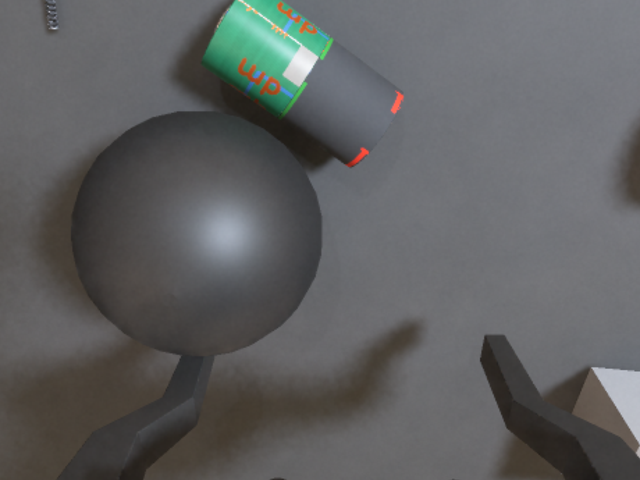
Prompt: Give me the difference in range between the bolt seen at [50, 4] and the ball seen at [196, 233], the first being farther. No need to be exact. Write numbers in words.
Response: Three centimetres.

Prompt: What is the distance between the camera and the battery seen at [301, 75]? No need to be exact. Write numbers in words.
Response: Fourteen centimetres.

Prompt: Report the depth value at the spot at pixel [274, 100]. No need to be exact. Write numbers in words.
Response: Fourteen centimetres.

